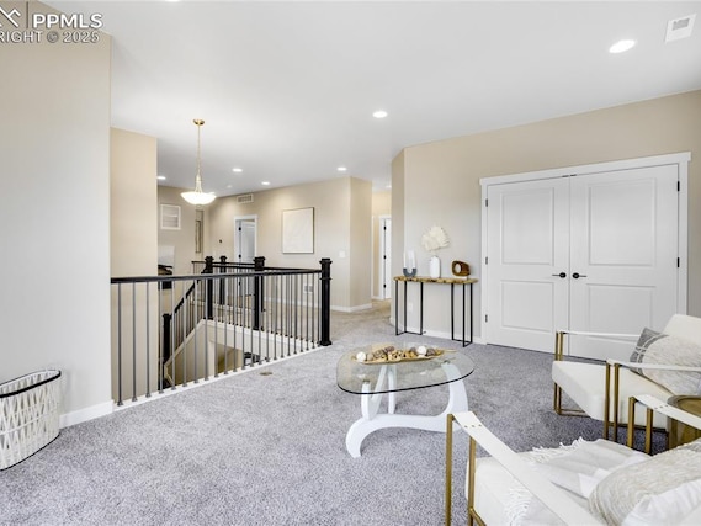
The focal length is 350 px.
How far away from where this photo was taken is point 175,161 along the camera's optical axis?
233 inches

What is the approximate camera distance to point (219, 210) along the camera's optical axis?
9249 mm

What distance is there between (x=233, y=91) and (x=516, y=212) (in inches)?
134

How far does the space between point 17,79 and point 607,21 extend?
3.71 m

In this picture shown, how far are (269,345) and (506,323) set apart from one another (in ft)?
10.4

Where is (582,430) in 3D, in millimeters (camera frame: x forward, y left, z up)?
(2325, -1493, -1082)

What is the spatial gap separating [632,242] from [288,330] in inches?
155

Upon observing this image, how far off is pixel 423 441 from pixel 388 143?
3.92 metres

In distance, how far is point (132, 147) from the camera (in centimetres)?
447

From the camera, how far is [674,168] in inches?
137

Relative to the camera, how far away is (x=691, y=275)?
3.41 meters

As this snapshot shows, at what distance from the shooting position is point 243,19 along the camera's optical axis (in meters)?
2.31

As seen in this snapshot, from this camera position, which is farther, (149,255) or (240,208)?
(240,208)

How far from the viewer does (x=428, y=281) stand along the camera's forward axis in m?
4.70

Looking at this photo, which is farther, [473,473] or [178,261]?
[178,261]

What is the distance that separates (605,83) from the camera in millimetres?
3221

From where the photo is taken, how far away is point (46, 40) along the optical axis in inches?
85.2

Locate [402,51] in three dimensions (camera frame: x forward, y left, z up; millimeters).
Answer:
(2688, -387, 1601)

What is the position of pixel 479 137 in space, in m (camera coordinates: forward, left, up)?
(4.51, -1.62, 1.58)

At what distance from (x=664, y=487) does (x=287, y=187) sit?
25.4 feet

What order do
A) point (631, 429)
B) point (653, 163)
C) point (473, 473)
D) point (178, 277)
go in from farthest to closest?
point (653, 163) > point (178, 277) > point (631, 429) > point (473, 473)

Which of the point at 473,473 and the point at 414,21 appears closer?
the point at 473,473

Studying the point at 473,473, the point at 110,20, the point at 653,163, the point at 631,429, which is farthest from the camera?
the point at 653,163
